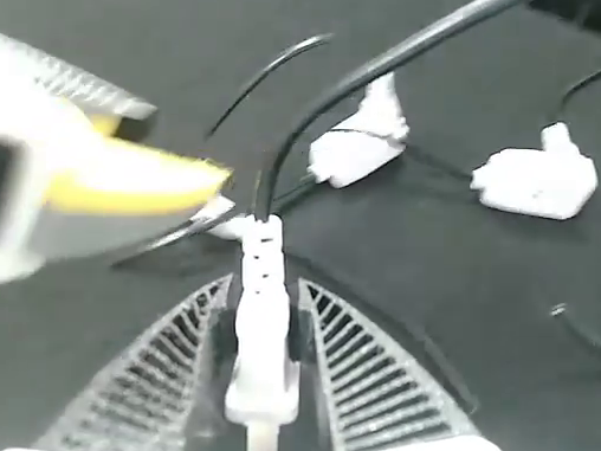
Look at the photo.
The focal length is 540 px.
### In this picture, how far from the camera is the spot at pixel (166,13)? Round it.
It's 0.40 meters away.

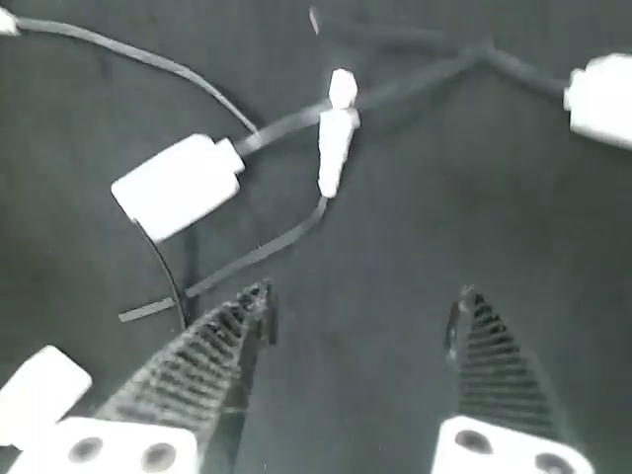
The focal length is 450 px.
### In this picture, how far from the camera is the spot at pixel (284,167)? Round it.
It's 0.22 meters away.

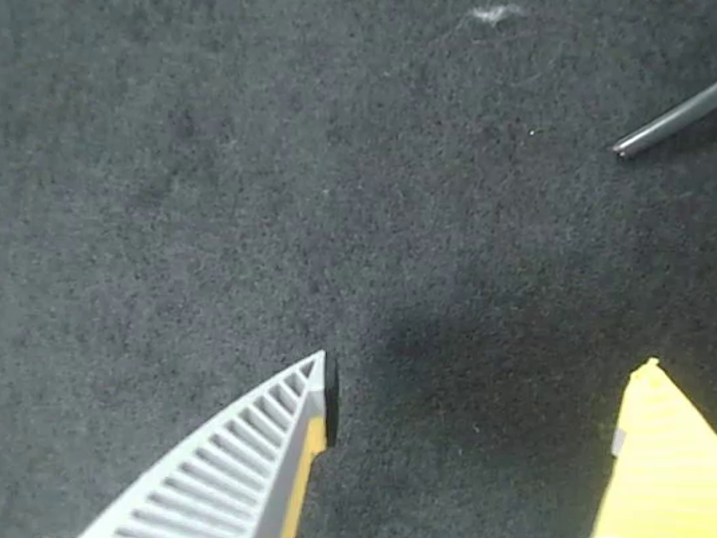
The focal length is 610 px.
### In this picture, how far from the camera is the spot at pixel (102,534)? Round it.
It's 0.08 meters away.

